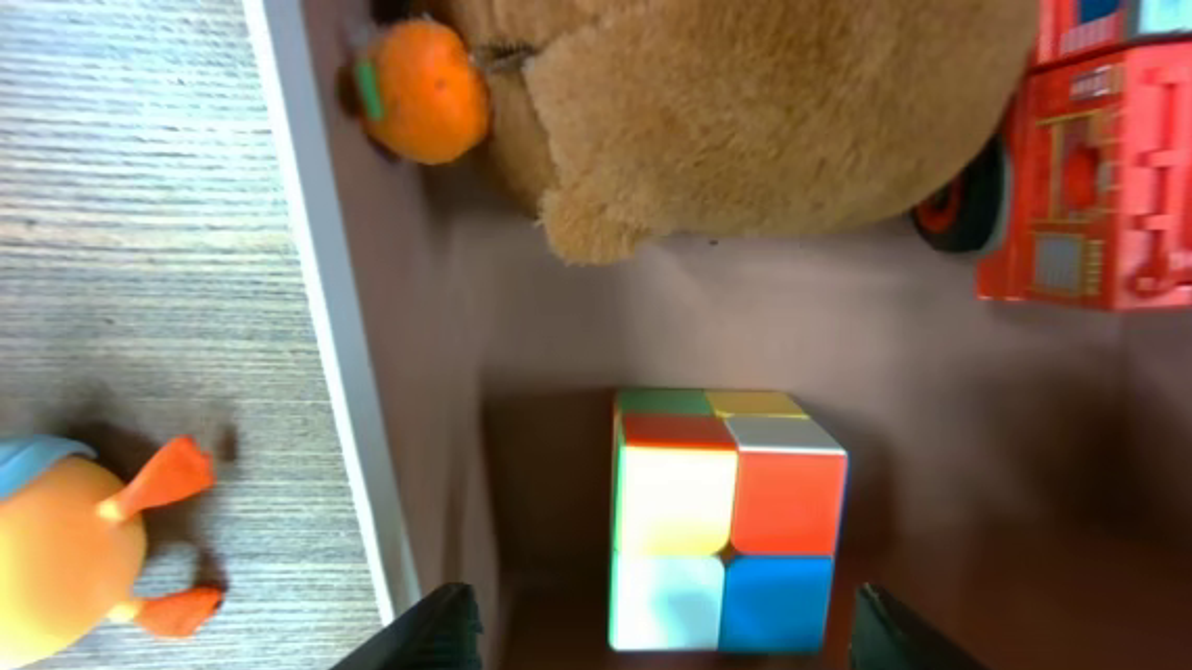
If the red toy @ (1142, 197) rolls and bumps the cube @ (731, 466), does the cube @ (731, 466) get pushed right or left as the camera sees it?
left
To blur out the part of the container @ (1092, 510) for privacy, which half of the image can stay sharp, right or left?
left
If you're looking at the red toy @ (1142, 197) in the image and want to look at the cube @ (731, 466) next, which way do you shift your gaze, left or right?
left
